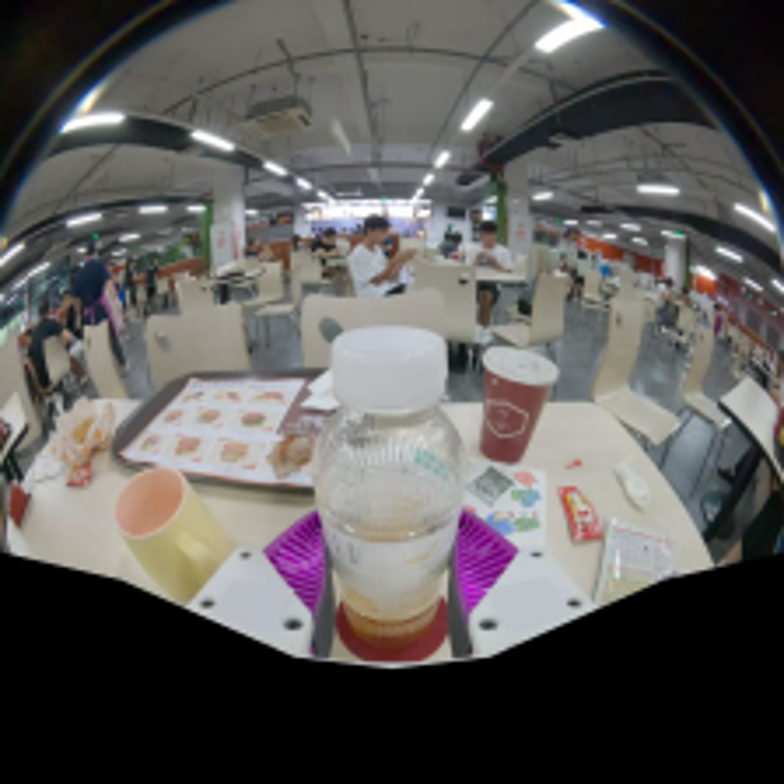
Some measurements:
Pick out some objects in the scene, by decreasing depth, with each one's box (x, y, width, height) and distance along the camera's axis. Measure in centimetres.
beige chair: [494, 273, 70, 81], 166.1 cm
beige chair: [413, 262, 63, 102], 158.0 cm
beige chair: [592, 298, 87, 150], 112.7 cm
beige chair: [144, 301, 108, 87], 68.7 cm
beige chair: [301, 290, 143, 78], 67.9 cm
brown serving tray: [112, 368, 210, 126], 40.9 cm
red paper cup: [480, 346, 80, 120], 29.9 cm
white plastic object: [616, 462, 35, 49], 27.2 cm
red condiment packet: [556, 486, 46, 56], 26.7 cm
yellow mug: [116, 469, 115, 137], 15.7 cm
white plastic object: [332, 326, 116, 87], 7.9 cm
white plastic object: [469, 550, 126, 108], 6.8 cm
white plastic object: [189, 550, 126, 108], 6.7 cm

